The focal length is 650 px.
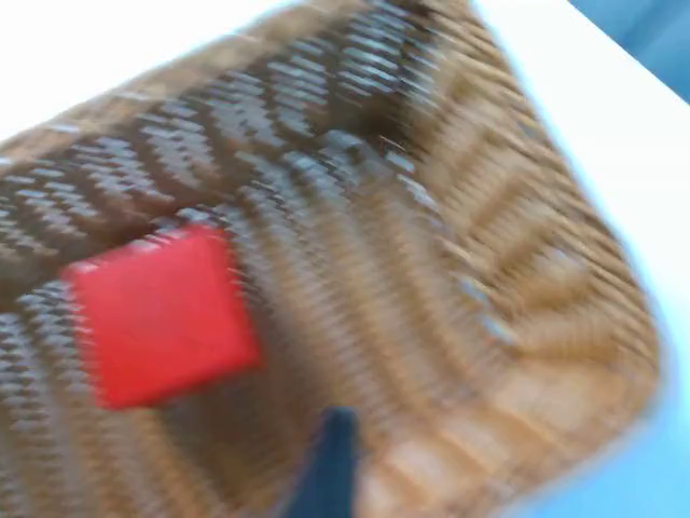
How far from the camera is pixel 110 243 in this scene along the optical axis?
33.0cm

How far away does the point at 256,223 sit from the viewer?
1.110ft

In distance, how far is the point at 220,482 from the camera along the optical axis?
31.8 cm

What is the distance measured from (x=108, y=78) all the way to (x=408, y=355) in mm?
210

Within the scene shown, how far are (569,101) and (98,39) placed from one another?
0.253 metres

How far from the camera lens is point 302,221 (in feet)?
1.114

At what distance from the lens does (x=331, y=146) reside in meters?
0.347

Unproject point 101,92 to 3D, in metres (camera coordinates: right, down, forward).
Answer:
(-0.113, -0.087, 0.311)

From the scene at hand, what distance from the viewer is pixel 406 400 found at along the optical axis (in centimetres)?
33.0

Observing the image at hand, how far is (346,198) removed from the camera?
342mm

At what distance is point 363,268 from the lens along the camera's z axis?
1.106 feet

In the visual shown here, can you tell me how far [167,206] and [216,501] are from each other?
0.146 meters

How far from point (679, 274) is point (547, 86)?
0.403ft

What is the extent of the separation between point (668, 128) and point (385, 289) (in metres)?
0.180

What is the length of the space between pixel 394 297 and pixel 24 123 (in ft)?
0.679

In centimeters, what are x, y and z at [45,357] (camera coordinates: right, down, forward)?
(-14.5, 3.9, 32.3)

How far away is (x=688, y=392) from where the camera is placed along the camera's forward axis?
34.1 centimetres

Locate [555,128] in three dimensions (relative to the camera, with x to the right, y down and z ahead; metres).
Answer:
(0.115, -0.081, 0.359)
